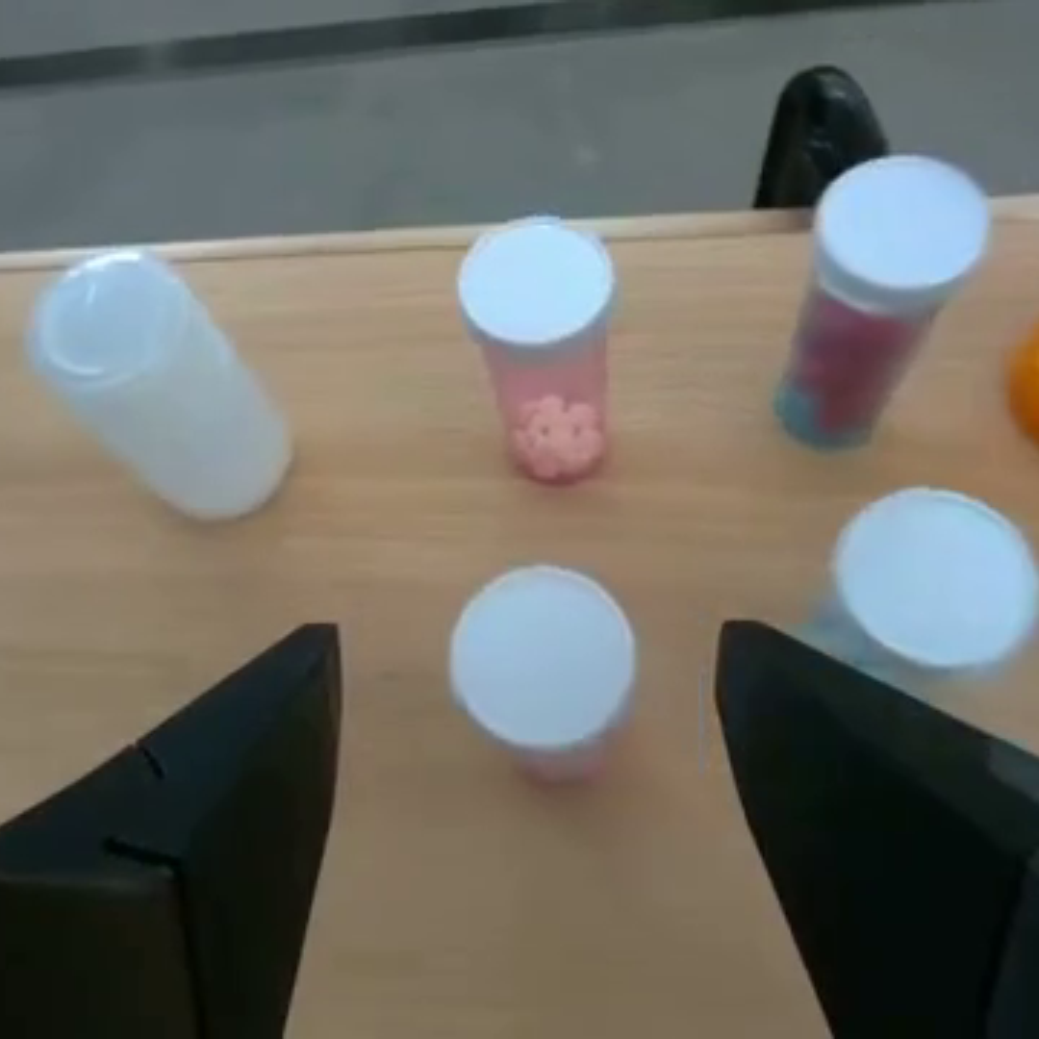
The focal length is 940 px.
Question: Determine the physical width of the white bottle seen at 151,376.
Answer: Approx. 0.032 meters.

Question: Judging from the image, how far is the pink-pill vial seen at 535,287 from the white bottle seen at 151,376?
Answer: Approx. 0.071 meters.

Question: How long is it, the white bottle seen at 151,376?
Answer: Approx. 0.066 meters.

